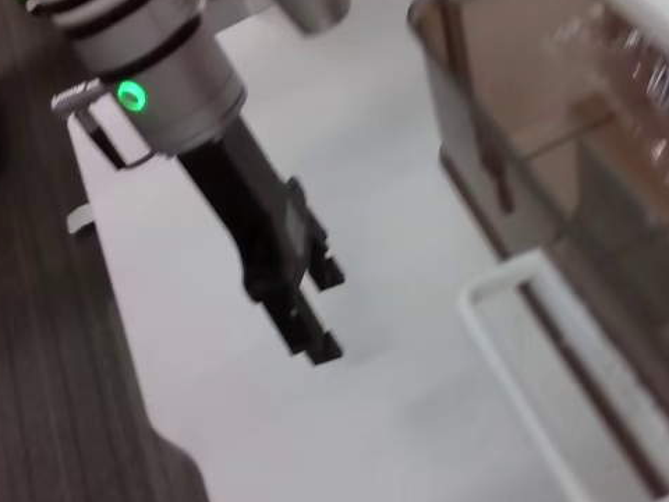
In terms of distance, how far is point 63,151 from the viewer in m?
1.988

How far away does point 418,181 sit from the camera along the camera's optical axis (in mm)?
641

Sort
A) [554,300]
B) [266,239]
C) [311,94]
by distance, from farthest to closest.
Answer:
[311,94], [266,239], [554,300]

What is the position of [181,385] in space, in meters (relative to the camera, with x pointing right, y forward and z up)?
(-0.105, 0.598, -0.093)

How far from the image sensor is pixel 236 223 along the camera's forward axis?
43.2 cm

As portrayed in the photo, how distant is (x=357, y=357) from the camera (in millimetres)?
569

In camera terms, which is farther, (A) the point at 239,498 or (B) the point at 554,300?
(A) the point at 239,498

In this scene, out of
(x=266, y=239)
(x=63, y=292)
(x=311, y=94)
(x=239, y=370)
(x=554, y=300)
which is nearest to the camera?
(x=554, y=300)

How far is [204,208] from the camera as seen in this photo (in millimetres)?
696

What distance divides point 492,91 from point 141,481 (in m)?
1.236

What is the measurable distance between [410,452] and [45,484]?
1.155m

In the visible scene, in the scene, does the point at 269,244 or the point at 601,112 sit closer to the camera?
the point at 601,112

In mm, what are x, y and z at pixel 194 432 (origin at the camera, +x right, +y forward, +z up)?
(-93, 572, -121)

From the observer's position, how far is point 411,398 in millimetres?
541

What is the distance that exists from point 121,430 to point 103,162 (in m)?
0.861

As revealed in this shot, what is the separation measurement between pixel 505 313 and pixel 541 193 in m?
0.286

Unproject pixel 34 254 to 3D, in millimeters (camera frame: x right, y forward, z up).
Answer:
(-628, 1824, -8)

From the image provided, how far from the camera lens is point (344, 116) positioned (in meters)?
0.707

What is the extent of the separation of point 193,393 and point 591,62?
1.179 feet

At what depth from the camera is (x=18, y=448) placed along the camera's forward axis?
1.556 meters

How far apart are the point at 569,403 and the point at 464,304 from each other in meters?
0.249

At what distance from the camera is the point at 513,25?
0.349 meters

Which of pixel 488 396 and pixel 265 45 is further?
pixel 265 45
